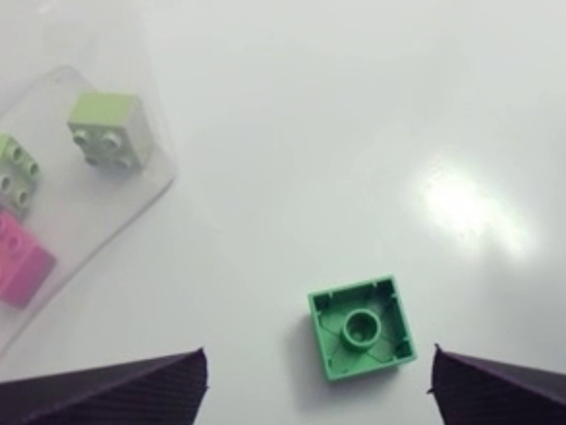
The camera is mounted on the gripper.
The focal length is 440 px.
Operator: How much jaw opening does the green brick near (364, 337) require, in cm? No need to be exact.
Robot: Approximately 3 centimetres.
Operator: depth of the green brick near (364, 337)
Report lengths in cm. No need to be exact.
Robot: About 16 centimetres from the camera.
